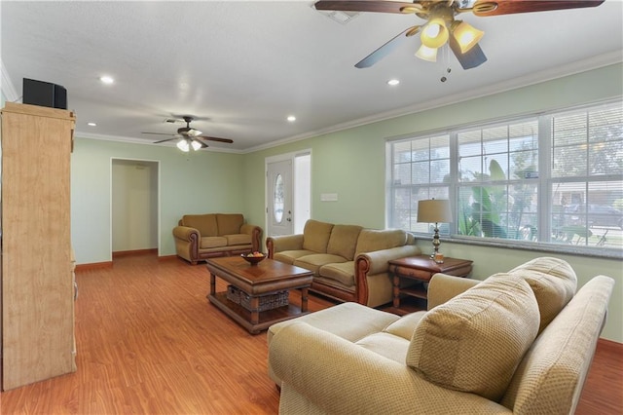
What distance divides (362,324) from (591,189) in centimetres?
246

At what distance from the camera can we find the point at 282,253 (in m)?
4.56

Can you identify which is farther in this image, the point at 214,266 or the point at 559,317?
the point at 214,266

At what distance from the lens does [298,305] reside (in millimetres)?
3596

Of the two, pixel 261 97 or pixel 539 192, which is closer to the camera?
pixel 539 192

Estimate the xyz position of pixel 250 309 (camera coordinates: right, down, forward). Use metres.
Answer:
(-0.61, 1.03, 3.18)

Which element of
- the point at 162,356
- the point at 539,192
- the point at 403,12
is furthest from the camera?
the point at 539,192

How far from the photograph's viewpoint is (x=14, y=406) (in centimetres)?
191

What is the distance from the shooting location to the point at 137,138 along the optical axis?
6043mm

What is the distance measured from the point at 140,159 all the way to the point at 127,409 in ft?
17.5

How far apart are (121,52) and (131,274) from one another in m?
3.92

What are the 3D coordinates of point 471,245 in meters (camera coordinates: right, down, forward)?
(1.78, 0.43, 3.49)

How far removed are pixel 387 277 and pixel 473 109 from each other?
2.10 metres

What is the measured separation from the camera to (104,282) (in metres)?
4.71

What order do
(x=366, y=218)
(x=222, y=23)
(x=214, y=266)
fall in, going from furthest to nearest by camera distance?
(x=366, y=218)
(x=214, y=266)
(x=222, y=23)

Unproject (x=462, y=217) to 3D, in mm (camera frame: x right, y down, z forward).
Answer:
(1748, 118, 3635)

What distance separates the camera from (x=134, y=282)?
4789 millimetres

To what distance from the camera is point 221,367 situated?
7.75ft

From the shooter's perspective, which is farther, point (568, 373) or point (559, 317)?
point (559, 317)

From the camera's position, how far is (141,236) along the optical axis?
724cm

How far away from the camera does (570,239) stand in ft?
9.50

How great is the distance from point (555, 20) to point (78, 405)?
3.93m

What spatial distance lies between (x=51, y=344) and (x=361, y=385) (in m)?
2.33
